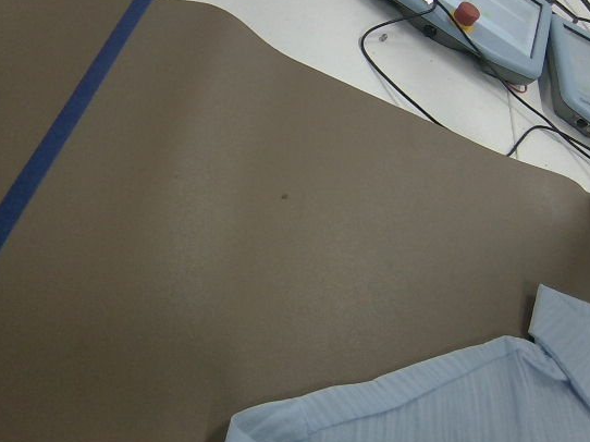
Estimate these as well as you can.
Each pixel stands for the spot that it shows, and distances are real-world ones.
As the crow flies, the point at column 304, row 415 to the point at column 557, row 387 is 16.0cm.
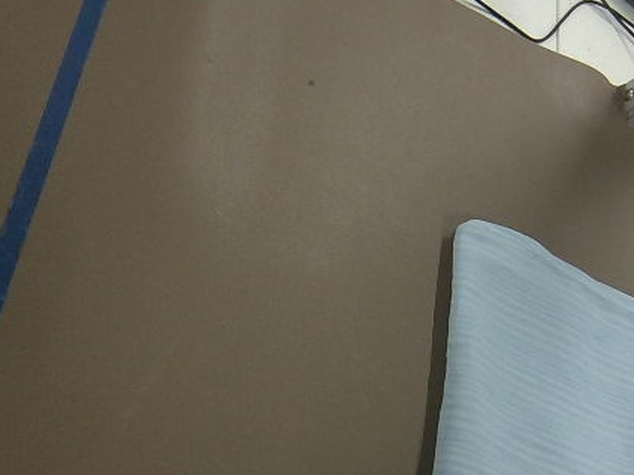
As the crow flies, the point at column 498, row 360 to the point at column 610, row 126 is 22.6cm.
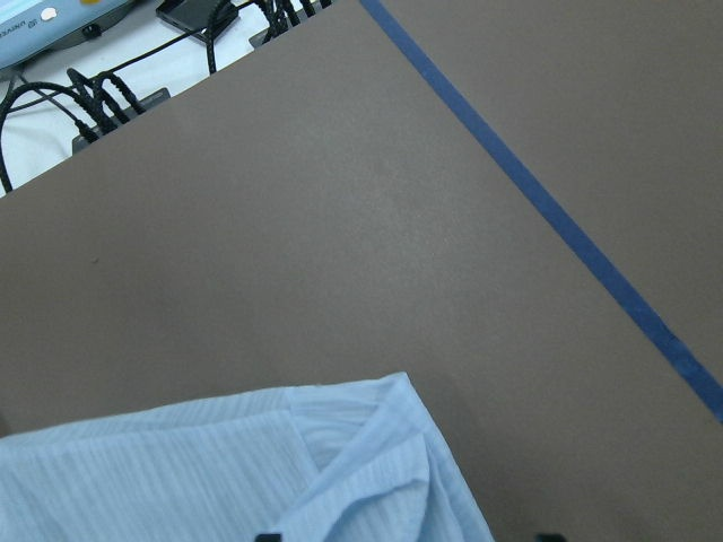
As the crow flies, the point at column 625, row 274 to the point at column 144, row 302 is 23.7cm.
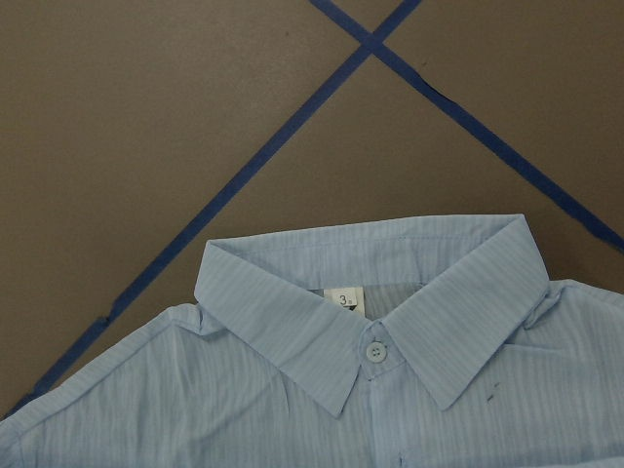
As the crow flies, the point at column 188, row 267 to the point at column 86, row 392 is 10.6cm.
